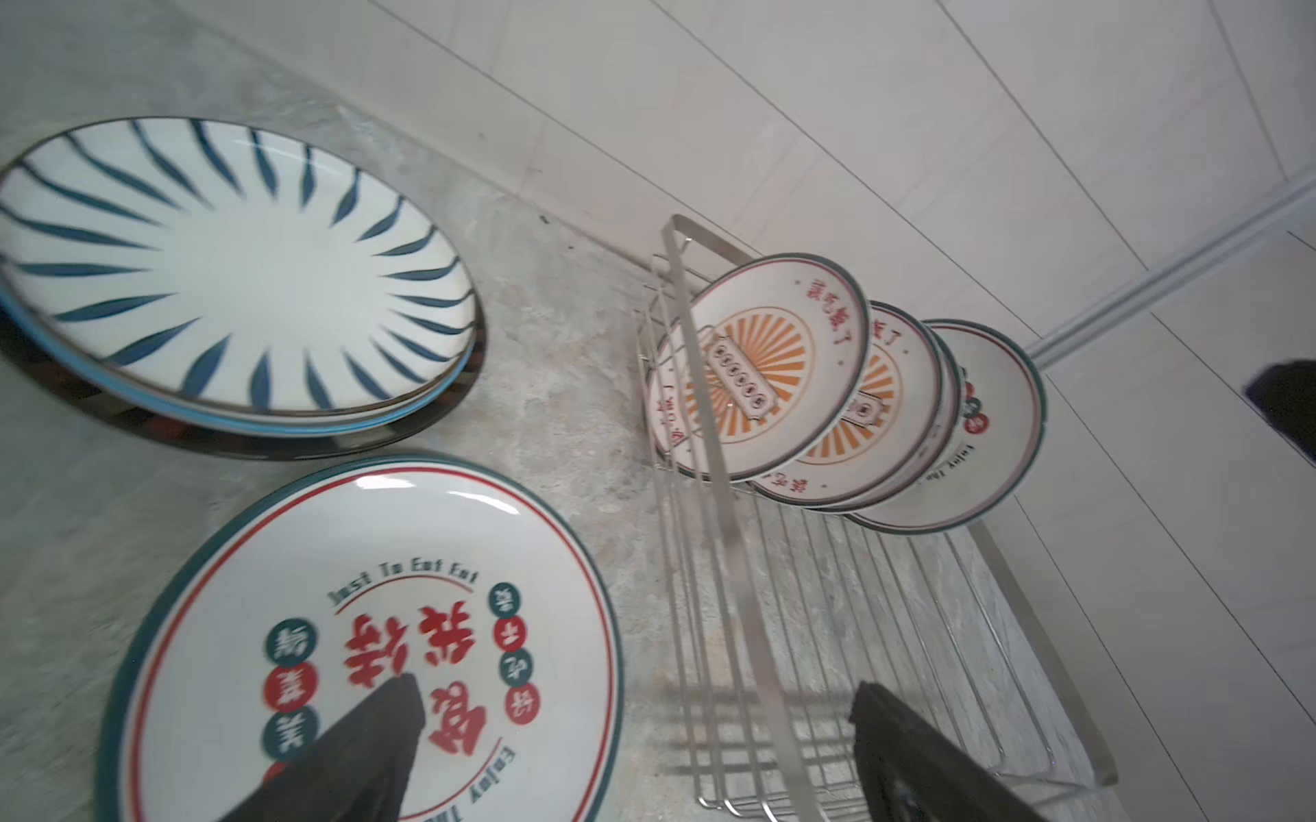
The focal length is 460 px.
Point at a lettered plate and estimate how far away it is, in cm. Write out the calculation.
Location: (989, 457)
Opposite edges: (924, 532), (1001, 335)
Size in pixels = sqrt((1001 - 924)^2 + (532 - 335)^2) = 212 px
True size: about 17.5 cm
Distance = focal length * true size / size in pixels = 460 * 17.5 / 212 = 38.0 cm
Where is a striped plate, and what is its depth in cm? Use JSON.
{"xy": [221, 272], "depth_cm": 24.2}
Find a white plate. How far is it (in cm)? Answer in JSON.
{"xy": [413, 549], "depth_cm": 24.0}
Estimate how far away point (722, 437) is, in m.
0.343
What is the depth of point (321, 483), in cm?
21.6
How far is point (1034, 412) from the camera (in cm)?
36.5
